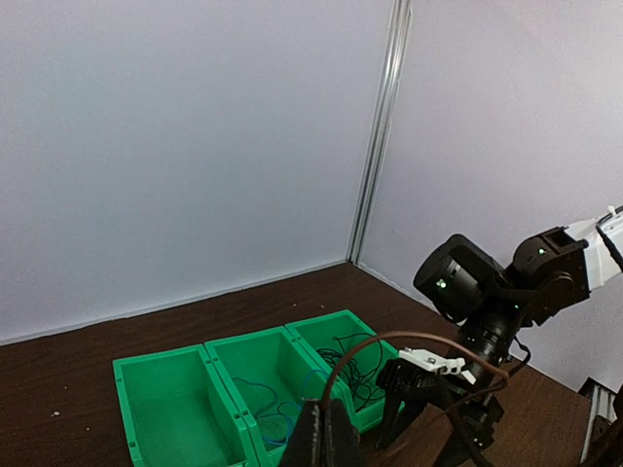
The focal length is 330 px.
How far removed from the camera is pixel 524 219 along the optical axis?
1.958ft

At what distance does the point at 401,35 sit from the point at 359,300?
67.9 cm

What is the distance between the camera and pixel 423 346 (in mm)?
587

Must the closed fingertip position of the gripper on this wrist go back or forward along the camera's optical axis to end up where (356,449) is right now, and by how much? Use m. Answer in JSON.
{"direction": "back", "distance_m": 0.029}

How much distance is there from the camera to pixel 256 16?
0.494 meters

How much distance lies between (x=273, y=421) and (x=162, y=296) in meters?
0.348

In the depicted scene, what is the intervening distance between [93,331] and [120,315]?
79 mm

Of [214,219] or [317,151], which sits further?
[317,151]

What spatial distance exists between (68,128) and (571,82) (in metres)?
0.892

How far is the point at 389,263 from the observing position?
0.879m

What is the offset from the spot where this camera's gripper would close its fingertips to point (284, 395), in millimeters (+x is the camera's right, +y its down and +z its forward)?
(-51, 162, 336)

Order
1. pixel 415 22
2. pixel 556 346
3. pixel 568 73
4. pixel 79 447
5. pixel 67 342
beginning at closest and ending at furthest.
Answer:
pixel 79 447 < pixel 67 342 < pixel 568 73 < pixel 556 346 < pixel 415 22

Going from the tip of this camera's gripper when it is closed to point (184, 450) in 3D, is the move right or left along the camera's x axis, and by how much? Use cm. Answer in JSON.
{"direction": "left", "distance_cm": 16.1}

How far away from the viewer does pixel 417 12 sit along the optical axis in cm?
68.1

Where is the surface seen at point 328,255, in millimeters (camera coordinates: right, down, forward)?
(23, 32, 894)

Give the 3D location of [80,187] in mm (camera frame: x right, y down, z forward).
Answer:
(-375, -88, 414)

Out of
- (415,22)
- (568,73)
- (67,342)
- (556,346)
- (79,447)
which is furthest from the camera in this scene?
(415,22)

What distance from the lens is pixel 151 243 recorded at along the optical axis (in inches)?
21.15

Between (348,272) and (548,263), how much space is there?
0.596 meters

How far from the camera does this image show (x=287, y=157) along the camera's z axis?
0.678 meters

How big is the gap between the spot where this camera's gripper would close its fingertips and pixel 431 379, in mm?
166

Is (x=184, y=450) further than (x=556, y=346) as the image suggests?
No

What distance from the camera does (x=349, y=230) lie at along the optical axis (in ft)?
3.006

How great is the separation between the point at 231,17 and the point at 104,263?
1.582 ft

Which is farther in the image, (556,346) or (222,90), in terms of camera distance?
(556,346)

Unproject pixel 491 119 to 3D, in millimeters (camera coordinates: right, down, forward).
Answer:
(373, -271, 614)

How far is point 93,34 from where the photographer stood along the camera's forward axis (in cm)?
33.4
